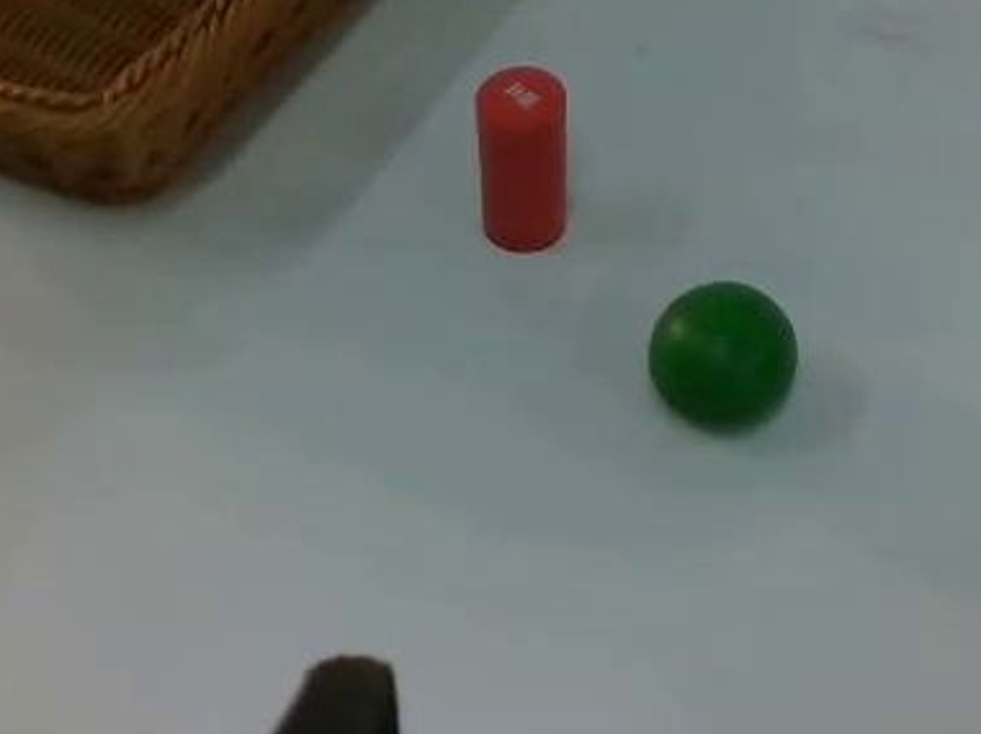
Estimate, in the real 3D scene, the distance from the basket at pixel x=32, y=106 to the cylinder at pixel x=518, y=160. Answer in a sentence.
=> The straight-line distance between the basket and the cylinder is 6.0 inches.
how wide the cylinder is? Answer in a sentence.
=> Side to side, the width of the cylinder is about 1.1 inches.
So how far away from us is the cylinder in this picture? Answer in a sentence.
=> The cylinder is at a depth of 19.6 inches.
